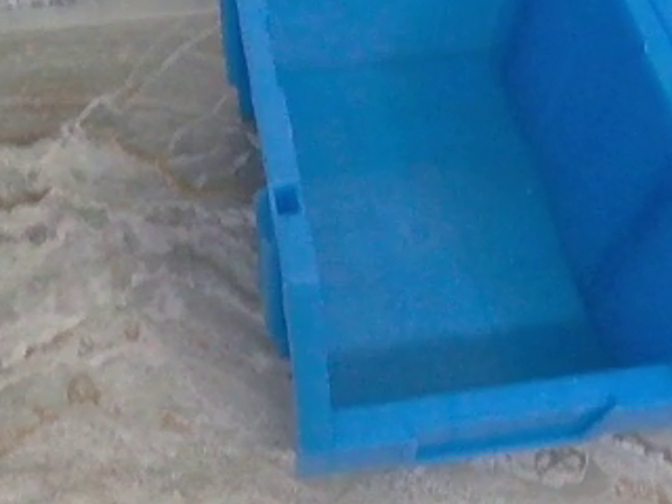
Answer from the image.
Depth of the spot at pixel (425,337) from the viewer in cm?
Close to 36.6 cm.
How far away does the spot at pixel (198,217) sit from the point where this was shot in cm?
Around 39.5 cm.
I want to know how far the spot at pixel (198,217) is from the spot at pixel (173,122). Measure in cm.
~6.1 cm
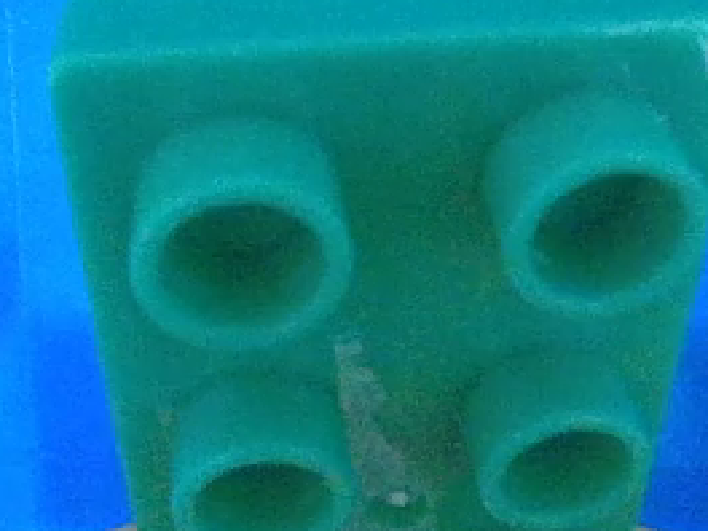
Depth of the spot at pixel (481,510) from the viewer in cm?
Close to 7.0 cm.
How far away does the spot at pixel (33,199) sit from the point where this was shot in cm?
Around 17.8 cm.
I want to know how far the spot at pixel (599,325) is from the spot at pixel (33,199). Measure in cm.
~13.7 cm
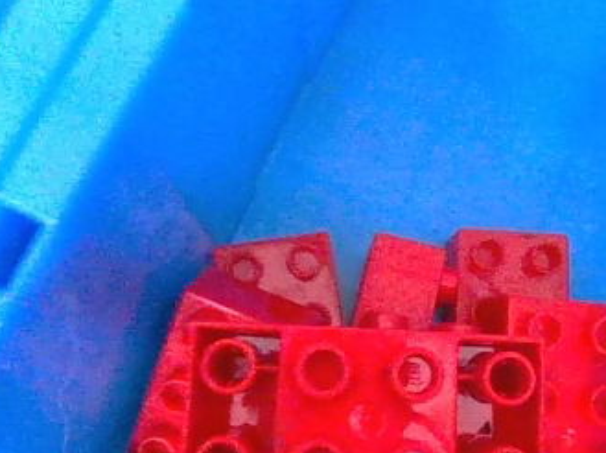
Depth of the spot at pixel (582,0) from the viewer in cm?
Close to 22.8 cm.
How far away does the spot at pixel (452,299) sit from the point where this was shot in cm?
Around 18.8 cm.
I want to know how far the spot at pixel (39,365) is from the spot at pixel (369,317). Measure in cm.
~8.2 cm
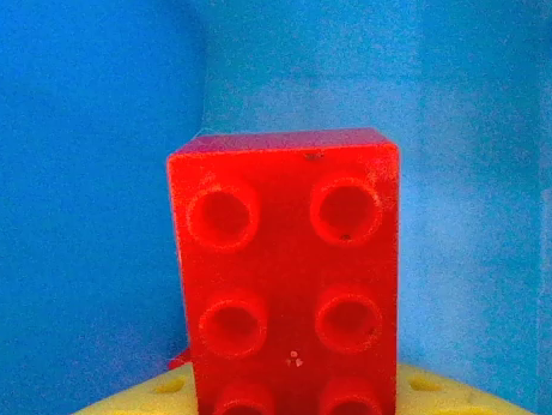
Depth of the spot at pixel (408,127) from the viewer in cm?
Close to 17.0 cm.
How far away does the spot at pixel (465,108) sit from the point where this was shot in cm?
Around 16.7 cm.
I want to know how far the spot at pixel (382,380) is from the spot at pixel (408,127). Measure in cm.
~12.2 cm
